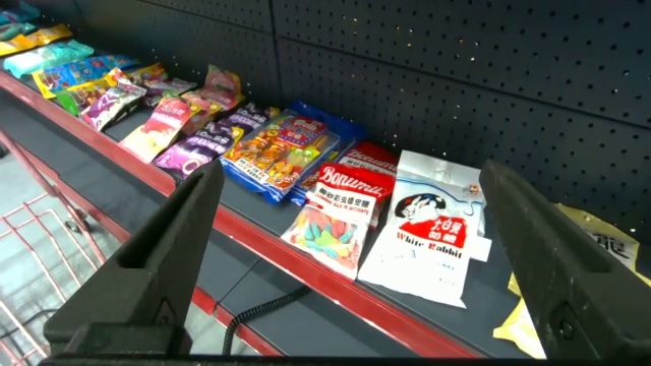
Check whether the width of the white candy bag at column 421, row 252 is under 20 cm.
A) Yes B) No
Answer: A
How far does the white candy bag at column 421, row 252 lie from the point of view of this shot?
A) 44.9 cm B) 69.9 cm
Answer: A
